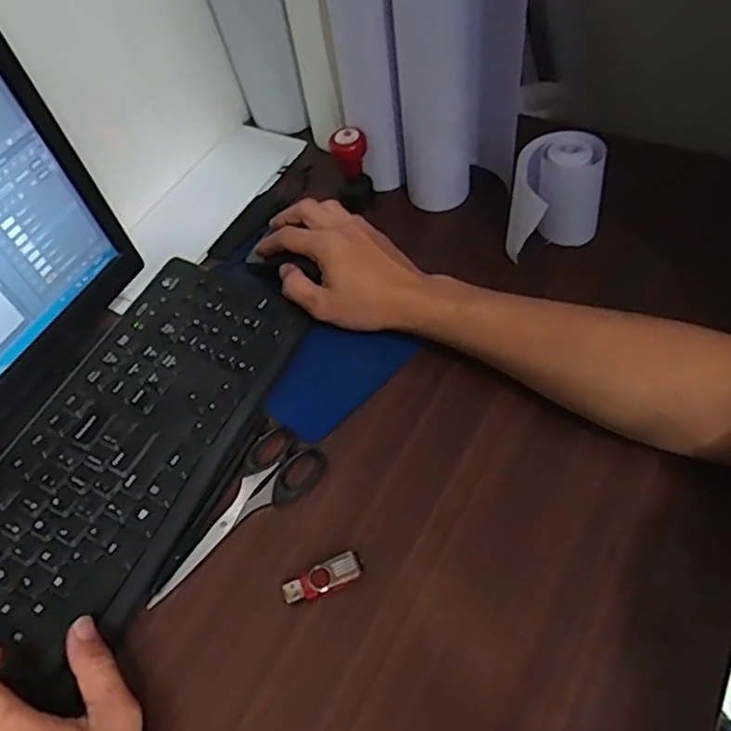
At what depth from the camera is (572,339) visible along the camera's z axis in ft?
1.495

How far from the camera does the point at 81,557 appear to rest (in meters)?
0.446

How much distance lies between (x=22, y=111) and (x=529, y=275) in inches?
18.36

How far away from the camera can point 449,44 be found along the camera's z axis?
53.2cm

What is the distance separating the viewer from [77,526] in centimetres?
45.7

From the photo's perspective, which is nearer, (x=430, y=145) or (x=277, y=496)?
(x=277, y=496)

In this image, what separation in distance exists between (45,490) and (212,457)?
12.1 centimetres

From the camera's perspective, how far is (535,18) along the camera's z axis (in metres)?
0.872

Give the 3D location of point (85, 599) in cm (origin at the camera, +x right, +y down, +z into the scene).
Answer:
(-18.6, 15.5, 42.9)

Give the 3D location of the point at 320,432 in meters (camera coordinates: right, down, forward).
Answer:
(-0.035, 0.053, 0.507)

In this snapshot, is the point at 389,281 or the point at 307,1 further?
the point at 307,1

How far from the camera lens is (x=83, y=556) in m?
0.446

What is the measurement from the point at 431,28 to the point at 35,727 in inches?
21.40

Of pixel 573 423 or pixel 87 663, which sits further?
pixel 573 423

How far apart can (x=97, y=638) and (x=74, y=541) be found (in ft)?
0.279

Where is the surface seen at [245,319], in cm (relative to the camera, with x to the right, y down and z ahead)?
(-10.2, -3.9, 55.0)

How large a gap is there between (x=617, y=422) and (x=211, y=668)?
12.63 inches

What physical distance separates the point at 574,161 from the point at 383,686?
1.403 ft

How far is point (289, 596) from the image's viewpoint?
1.406 ft

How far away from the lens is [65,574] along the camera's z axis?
0.440 metres

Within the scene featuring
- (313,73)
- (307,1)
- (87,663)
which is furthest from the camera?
(313,73)

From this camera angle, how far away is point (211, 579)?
1.455ft

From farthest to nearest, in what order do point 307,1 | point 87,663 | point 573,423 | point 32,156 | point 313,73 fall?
1. point 313,73
2. point 307,1
3. point 573,423
4. point 32,156
5. point 87,663
